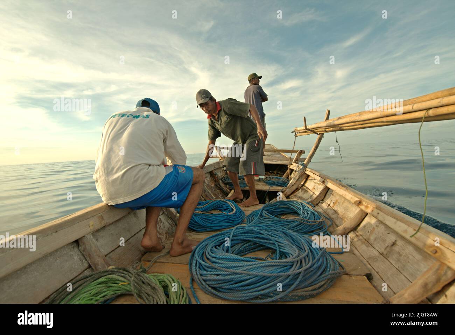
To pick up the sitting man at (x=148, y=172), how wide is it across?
Just about 2.0ft.

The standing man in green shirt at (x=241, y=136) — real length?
About 5.3ft, I think.

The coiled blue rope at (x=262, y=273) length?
Estimated 3.1ft.

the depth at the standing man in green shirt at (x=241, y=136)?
It's 11.2ft away.

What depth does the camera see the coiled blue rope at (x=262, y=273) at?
About 4.9ft.

